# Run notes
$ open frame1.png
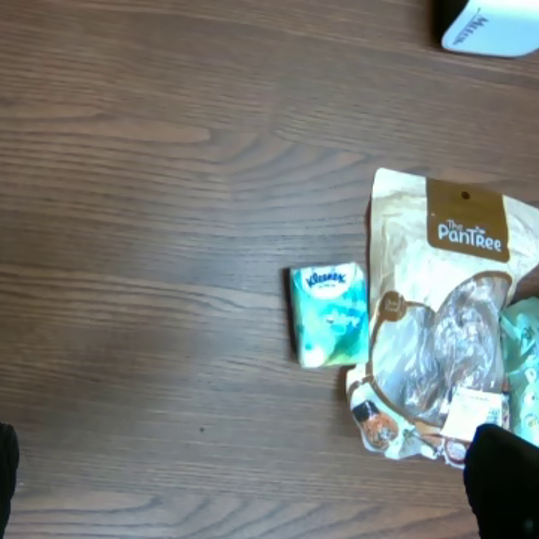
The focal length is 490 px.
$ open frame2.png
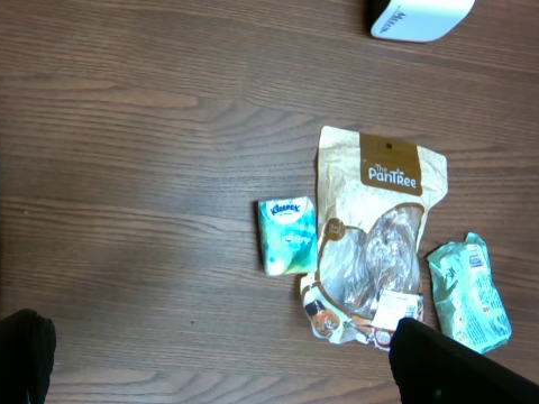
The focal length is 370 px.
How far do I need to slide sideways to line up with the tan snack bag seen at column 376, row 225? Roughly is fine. 163mm to the right
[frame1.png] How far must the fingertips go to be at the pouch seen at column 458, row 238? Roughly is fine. about 339mm
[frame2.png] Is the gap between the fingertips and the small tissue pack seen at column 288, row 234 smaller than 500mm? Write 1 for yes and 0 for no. 1
